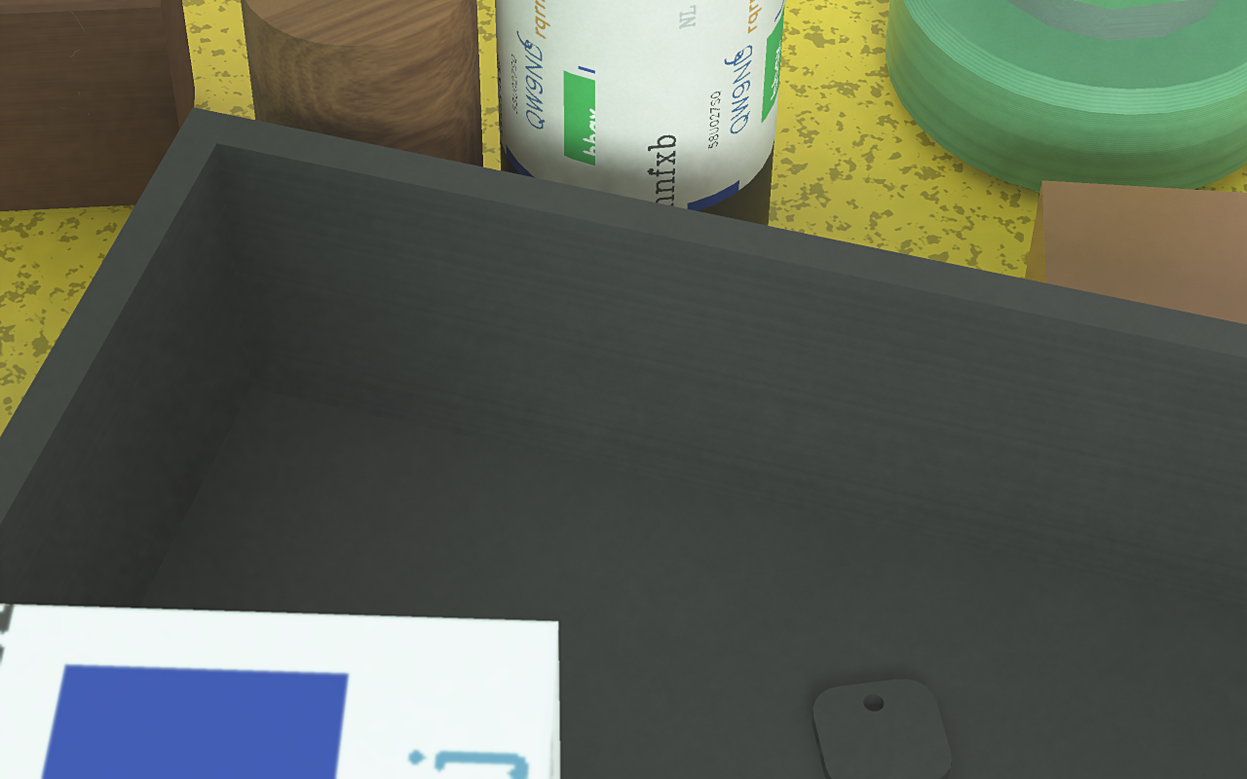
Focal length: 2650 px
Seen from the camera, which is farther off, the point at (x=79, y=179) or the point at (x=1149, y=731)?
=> point at (x=79, y=179)
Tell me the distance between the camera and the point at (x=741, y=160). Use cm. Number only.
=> 55.7
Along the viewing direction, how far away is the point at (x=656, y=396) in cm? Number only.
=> 53.9
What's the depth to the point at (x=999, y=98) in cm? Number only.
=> 60.3
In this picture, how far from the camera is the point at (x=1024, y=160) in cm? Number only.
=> 61.1
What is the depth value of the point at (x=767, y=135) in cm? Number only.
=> 56.4
